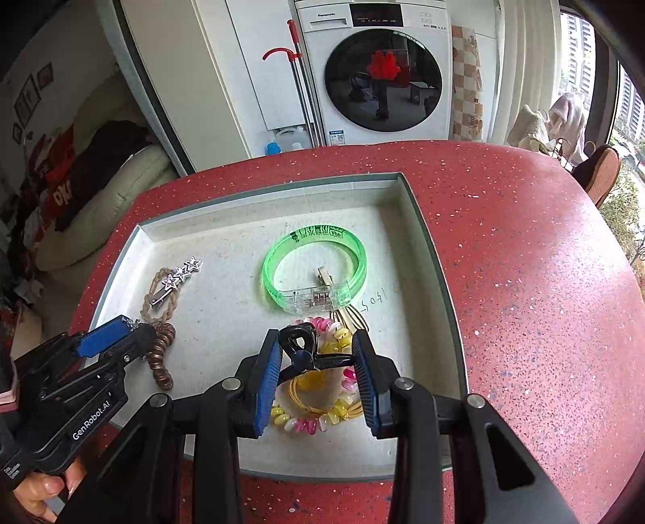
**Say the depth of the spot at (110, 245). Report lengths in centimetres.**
That's 29.7 centimetres.

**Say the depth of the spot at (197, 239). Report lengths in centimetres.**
That's 23.8 centimetres.

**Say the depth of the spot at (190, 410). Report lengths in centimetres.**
That's 6.6 centimetres.

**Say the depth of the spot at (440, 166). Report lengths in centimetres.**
That's 24.3 centimetres.

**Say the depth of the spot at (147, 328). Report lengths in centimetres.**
That's 15.0 centimetres.

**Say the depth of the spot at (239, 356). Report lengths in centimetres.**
That's 15.8 centimetres.

